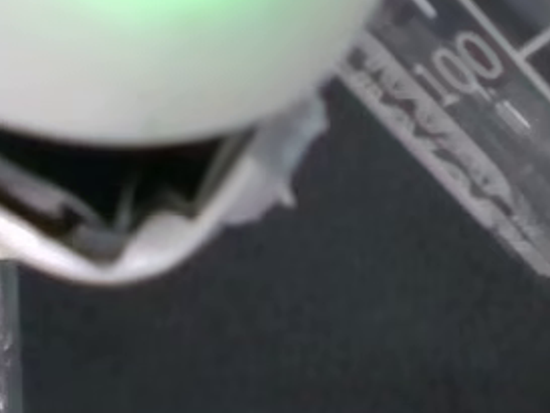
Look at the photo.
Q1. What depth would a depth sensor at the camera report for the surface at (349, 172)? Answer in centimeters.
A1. 31.0

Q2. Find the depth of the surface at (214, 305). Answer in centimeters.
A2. 27.9

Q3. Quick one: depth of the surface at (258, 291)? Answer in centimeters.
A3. 28.4

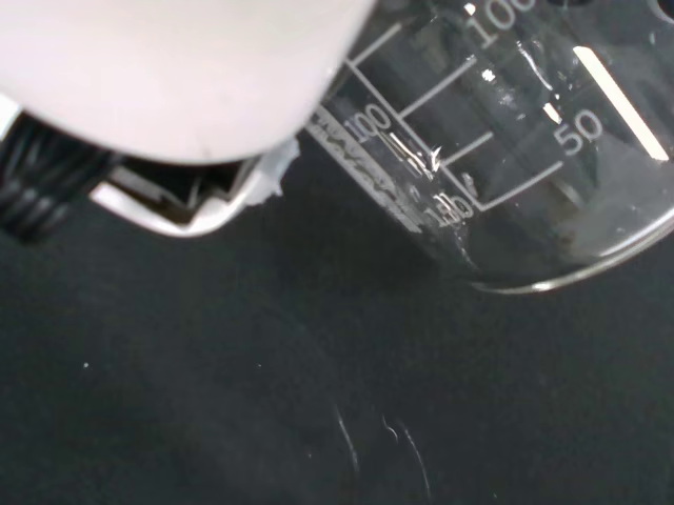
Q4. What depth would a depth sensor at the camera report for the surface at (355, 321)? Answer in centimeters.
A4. 25.8

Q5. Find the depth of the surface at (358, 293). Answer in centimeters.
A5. 26.2

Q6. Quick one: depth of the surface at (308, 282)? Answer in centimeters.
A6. 24.9

